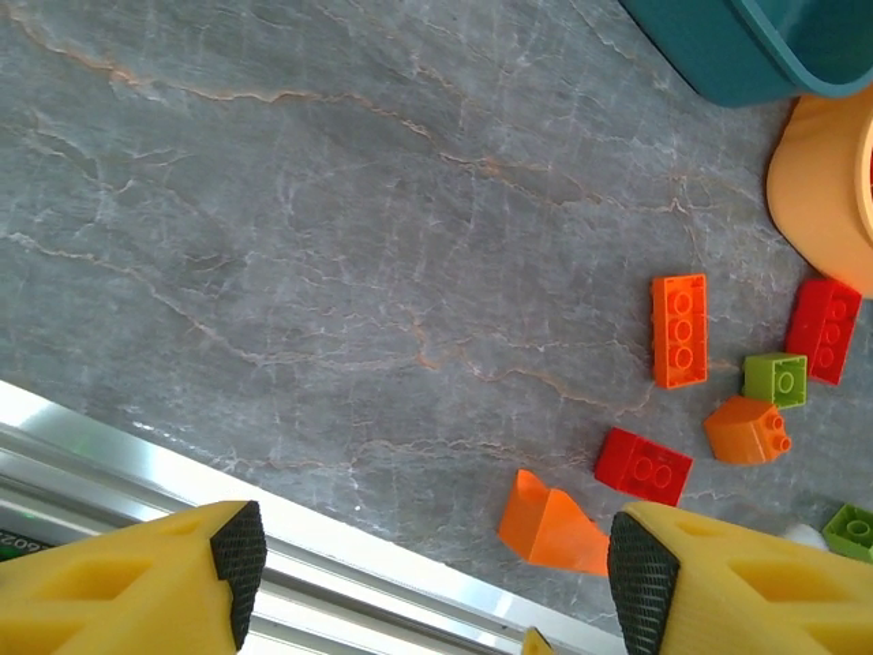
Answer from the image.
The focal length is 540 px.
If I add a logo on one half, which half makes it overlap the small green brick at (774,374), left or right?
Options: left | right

right

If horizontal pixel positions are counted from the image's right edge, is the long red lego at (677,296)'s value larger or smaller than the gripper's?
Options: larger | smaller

smaller

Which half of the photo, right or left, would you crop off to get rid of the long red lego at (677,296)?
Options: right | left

right

